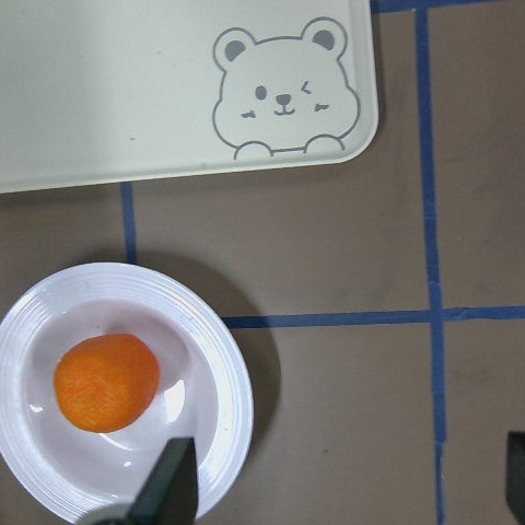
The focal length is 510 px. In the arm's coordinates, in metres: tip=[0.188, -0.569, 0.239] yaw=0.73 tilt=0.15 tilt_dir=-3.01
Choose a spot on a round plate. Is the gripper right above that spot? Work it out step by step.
Round plate: at (79, 470)
Going straight down, the gripper lands at: (366, 326)
Offset right in the picture ≈ -0.240 m
Offset up in the picture ≈ -0.118 m
Picture right, in the arm's axes = (cos(yaw), sin(yaw)) = (cos(0.73), sin(0.73)) = (0.745, 0.667)
Picture up, in the arm's axes = (-sin(yaw), cos(yaw)) = (-0.667, 0.745)
Move = offset right × picture right + offset up × picture up = -0.240 × (0.745, 0.667) + (-0.118) × (-0.667, 0.745) = (-0.100, -0.248) m
Goal = tip + move = (0.188, -0.569) + (-0.100, -0.248) = (0.088, -0.817) m
Distance to move = √((-0.100)² + (-0.248)²) = 0.267 m
Lined up (within 0.02 m)? 0.267 ≥ 0.02, so no
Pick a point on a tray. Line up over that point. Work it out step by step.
Tray: at (83, 92)
Going straight down, the gripper lands at: (366, 326)
Offset right in the picture ≈ -0.222 m
Offset up in the picture ≈ 0.193 m
Picture right, in the arm's axes = (cos(yaw), sin(yaw)) = (cos(0.73), sin(0.73)) = (0.745, 0.667)
Picture up, in the arm's axes = (-sin(yaw), cos(yaw)) = (-0.667, 0.745)
Move = offset right × picture right + offset up × picture up = -0.222 × (0.745, 0.667) + 0.193 × (-0.667, 0.745) = (-0.294, -0.004) m
Goal = tip + move = (0.188, -0.569) + (-0.294, -0.004) = (-0.106, -0.573) m
Distance to move = √((-0.294)² + (-0.004)²) = 0.294 m
Lined up already (within 0.02 m)? 0.294 ≥ 0.02, so no
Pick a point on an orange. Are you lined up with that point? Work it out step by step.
Orange: at (107, 376)
Going straight down, the gripper lands at: (366, 326)
Offset right in the picture ≈ -0.181 m
Offset up in the picture ≈ -0.025 m
Picture right, in the arm's axes = (cos(yaw), sin(yaw)) = (cos(0.73), sin(0.73)) = (0.745, 0.667)
Picture up, in the arm's axes = (-sin(yaw), cos(yaw)) = (-0.667, 0.745)
Move = offset right × picture right + offset up × picture up = -0.181 × (0.745, 0.667) + (-0.025) × (-0.667, 0.745) = (-0.118, -0.139) m
Goal = tip + move = (0.188, -0.569) + (-0.118, -0.139) = (0.070, -0.708) m
Distance to move = √((-0.118)² + (-0.139)²) = 0.182 m
Lined up (within 0.02 m)? 0.182 ≥ 0.02, so no
